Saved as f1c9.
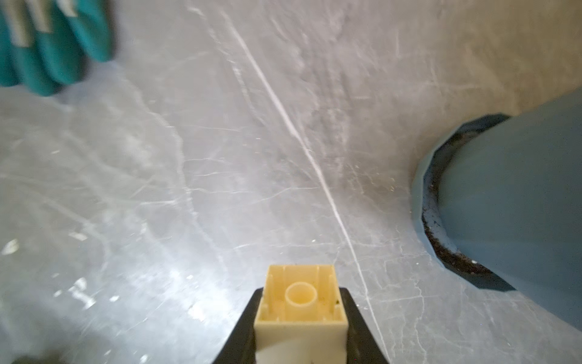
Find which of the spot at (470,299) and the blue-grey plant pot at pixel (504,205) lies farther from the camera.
spot at (470,299)
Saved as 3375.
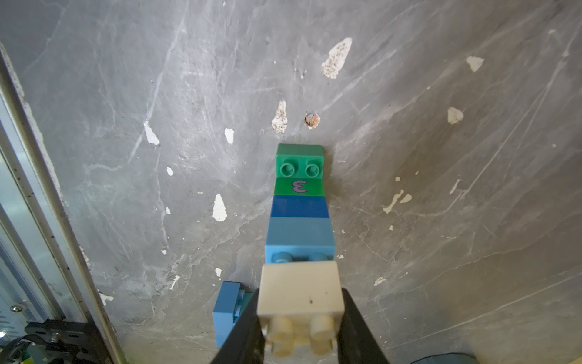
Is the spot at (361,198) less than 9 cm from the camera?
Nope
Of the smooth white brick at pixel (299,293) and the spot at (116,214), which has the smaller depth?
smooth white brick at pixel (299,293)
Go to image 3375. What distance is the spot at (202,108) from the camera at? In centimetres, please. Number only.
13.1
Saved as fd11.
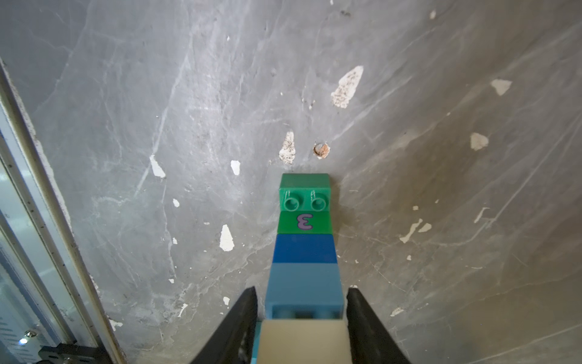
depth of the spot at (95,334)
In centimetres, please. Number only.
23.8
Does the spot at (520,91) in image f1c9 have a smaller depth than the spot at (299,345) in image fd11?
Nope
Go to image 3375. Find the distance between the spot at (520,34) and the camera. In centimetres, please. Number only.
11.3
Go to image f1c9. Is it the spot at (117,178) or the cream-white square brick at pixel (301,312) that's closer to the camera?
cream-white square brick at pixel (301,312)
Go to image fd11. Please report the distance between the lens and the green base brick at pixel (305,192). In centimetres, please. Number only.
12.0
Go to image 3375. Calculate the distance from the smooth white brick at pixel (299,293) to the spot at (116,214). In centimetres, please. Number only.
18.2
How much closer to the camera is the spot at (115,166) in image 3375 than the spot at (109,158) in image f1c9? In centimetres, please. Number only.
2.9
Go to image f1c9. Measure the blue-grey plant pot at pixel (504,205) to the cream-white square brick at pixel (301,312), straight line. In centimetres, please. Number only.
11.7
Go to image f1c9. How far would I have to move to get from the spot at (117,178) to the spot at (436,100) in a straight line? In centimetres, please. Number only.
29.4
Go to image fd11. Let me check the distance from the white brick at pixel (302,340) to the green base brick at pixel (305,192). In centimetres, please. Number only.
6.9
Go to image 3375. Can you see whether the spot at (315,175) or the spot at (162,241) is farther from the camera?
spot at (162,241)
